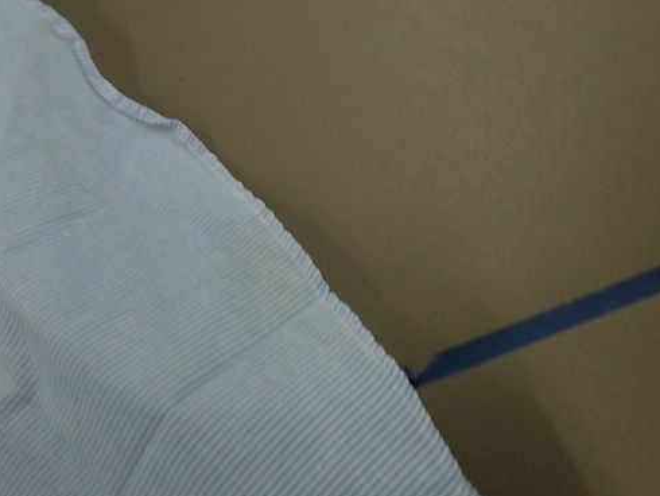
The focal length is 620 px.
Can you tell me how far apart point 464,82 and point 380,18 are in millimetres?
58

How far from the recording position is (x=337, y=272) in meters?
0.27

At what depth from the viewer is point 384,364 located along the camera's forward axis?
9.04 inches

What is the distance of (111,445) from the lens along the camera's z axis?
24.8 centimetres

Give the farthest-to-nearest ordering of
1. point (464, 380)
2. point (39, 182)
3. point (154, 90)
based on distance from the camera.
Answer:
point (154, 90) → point (39, 182) → point (464, 380)

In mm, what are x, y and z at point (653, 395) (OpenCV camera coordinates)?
(119, 54, 228)

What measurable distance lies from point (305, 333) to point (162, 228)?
88mm

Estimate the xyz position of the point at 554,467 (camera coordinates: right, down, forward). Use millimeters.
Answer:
(81, 79, 227)

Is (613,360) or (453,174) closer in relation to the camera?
(613,360)

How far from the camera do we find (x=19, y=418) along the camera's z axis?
26.7cm

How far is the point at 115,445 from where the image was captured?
0.25 m

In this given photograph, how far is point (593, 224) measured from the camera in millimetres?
253

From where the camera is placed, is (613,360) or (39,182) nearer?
(613,360)

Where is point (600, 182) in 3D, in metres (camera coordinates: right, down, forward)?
(0.113, -0.027, 0.258)

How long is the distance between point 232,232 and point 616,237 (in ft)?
0.54

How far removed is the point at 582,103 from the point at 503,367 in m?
0.12

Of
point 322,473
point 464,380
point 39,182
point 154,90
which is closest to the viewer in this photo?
point 322,473

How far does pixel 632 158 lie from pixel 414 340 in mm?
120

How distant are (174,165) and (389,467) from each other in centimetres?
17.2

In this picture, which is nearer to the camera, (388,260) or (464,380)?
(464,380)

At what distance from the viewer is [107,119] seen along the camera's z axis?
0.32 m

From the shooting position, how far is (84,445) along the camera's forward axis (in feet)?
0.83

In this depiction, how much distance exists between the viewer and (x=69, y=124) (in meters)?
0.31
